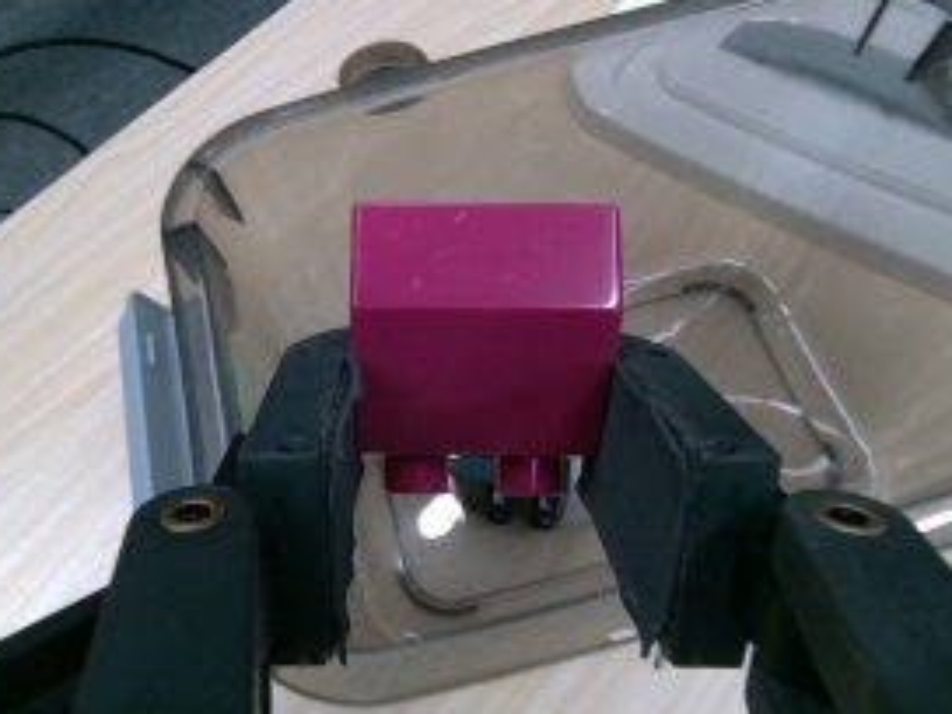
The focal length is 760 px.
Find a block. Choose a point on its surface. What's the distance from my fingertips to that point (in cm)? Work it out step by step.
Where the fingertips would meet: at (476, 407), depth ≈ 11.4 cm
Block: at (484, 334), depth ≈ 9.4 cm
Forward = object depth - fingertip depth = 9.4 - 11.4 = -2.0 cm
Right of the fingertips ≈ -0.1 cm
Down from the fingertips ≈ -1.0 cm
Total distance = sqrt(forward^2 + right^2 + down^2) = sqrt((-2.0)^2 + (-0.1)^2 + (-1.0)^2) = 2.2 cm
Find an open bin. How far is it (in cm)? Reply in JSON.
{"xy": [649, 43], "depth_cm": 23.1}
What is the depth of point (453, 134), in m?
0.246
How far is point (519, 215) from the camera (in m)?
0.094
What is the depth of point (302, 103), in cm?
22.4
